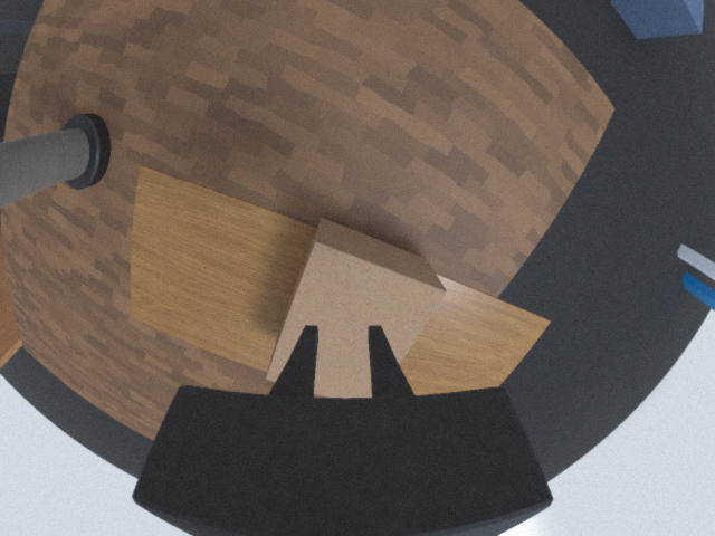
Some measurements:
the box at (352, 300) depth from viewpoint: 0.233m
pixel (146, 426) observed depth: 0.437m
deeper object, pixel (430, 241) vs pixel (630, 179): pixel (630, 179)
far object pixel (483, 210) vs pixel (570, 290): pixel (570, 290)
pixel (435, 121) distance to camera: 0.238m
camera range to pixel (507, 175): 0.261m
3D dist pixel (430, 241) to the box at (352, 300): 0.111m
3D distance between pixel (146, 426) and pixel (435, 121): 0.732m
